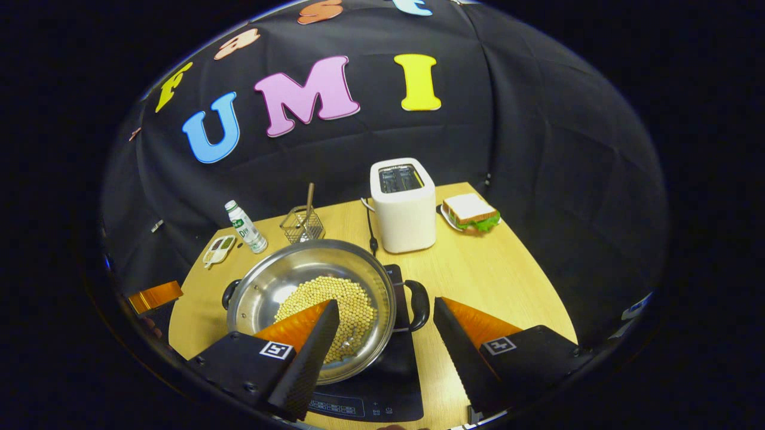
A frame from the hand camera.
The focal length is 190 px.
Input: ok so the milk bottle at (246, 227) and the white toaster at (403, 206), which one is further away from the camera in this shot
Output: The milk bottle, it's more distant.
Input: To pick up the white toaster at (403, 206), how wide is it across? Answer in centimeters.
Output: I'd put it at 12.1 cm.
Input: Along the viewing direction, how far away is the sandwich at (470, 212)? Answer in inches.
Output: Its depth is about 17.1 in.
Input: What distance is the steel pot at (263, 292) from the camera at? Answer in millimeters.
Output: Looks like 293 mm.
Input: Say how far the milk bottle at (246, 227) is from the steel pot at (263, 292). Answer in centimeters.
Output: It comes to 29.8 cm.
